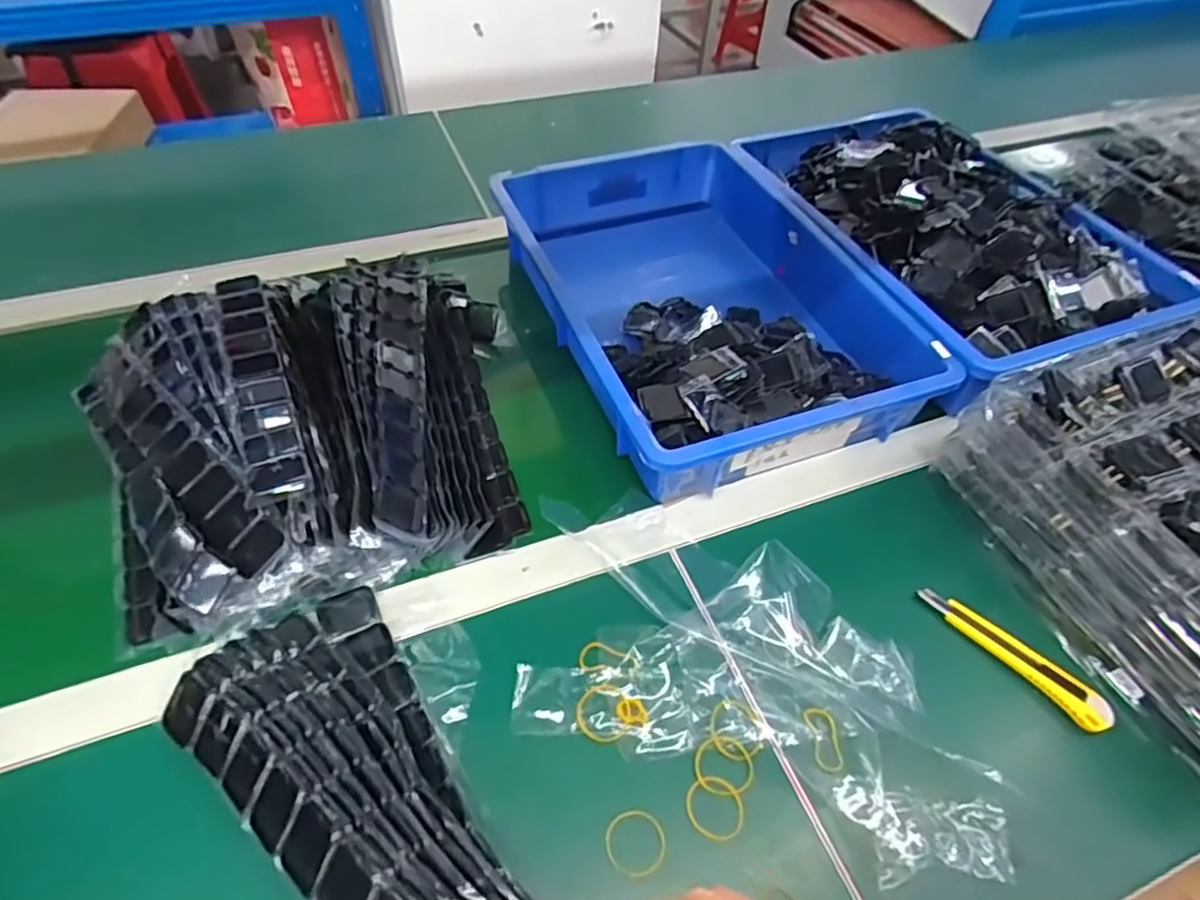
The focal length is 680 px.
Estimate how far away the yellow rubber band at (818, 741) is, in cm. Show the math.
Edge pixels: (815, 707), (835, 774)
Actual size: about 4.4 cm
Size in pixels = sqrt((835 - 815)^2 + (774 - 707)^2) = 70 px
Depth = focal length * actual size / size in pixels = 680 * 4.4 / 70 = 42.7 cm
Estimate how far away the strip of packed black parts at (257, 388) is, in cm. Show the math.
Edge pixels: (247, 278), (277, 499)
Actual size: about 18.2 cm
Size in pixels = sqrt((277 - 247)^2 + (499 - 278)^2) = 223 px
Depth = focal length * actual size / size in pixels = 680 * 18.2 / 223 = 55.5 cm
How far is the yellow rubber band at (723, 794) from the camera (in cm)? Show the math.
Edge pixels: (715, 776), (715, 842)
Actual size: about 3.9 cm
Size in pixels = 842 - 776 = 66 px
Depth = focal length * actual size / size in pixels = 680 * 3.9 / 66 = 40.2 cm
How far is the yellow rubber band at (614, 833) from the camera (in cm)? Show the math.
Edge pixels: (635, 809), (635, 878)
Actual size: about 4.0 cm
Size in pixels = 878 - 809 = 69 px
Depth = focal length * actual size / size in pixels = 680 * 4.0 / 69 = 39.4 cm
